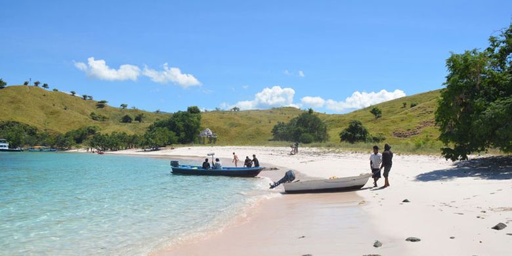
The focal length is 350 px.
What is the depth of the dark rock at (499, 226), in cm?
670.1
